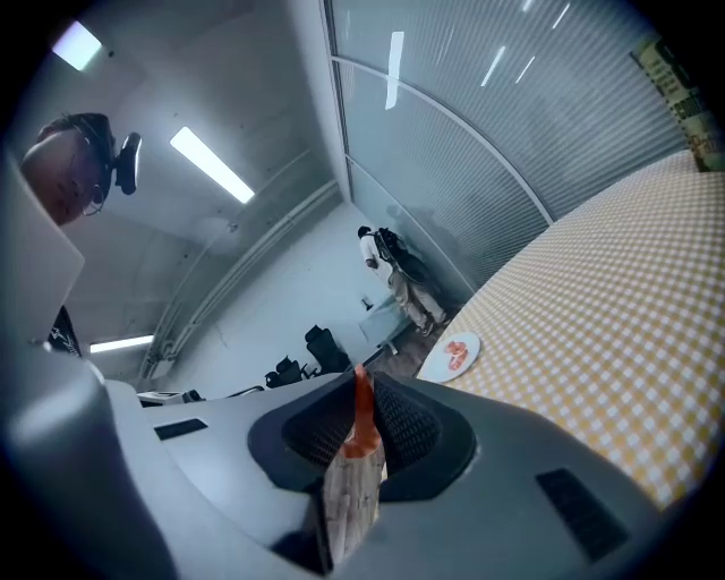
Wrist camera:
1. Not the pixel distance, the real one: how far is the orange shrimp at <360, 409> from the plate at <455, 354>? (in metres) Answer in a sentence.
Between the orange shrimp at <360, 409> and the plate at <455, 354>, the distance is 0.35 m.
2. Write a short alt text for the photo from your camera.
A fisheye view past a gripper shows a checked tablecloth with a plate of orange-red food, in a room with people and bright ceiling lights.
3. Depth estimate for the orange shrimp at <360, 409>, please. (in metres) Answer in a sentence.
The z-distance from the camera to the orange shrimp at <360, 409> is 0.10 m.
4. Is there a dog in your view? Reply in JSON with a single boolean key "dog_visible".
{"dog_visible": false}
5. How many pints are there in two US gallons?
16 pints
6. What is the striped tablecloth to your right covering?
The tablecloth isn't striped but checked, and it covers a table with a plate on it.
